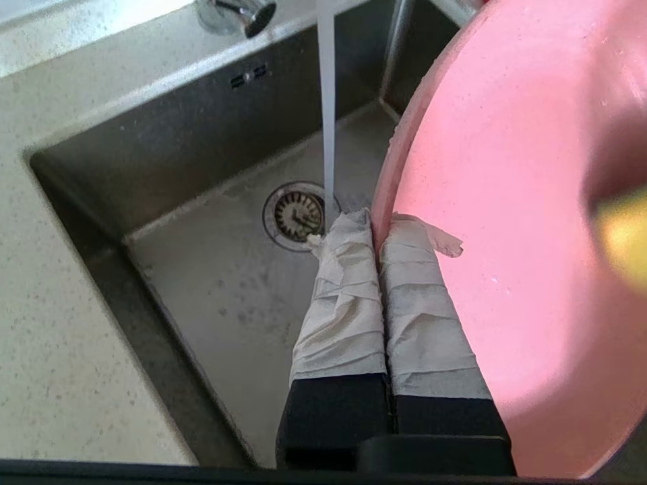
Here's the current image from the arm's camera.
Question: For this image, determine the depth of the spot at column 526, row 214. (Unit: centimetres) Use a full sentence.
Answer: The spot at column 526, row 214 appears at a camera distance of 17.7 centimetres.

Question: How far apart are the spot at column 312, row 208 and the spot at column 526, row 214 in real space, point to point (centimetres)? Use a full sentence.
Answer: As the crow flies, the spot at column 312, row 208 to the spot at column 526, row 214 is 45.4 centimetres.

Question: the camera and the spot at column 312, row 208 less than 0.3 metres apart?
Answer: no

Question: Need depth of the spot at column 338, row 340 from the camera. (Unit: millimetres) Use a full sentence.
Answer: The spot at column 338, row 340 has a depth from the camera of 87 millimetres.

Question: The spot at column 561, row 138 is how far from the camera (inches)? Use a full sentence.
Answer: Along the camera's viewing axis, the spot at column 561, row 138 is 7.0 inches out.

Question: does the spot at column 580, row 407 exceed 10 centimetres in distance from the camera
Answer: yes

